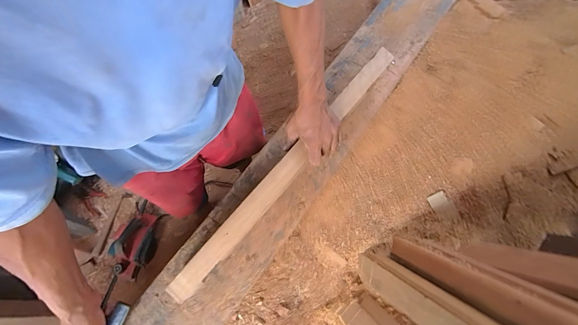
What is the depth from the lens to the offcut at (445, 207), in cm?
75.6
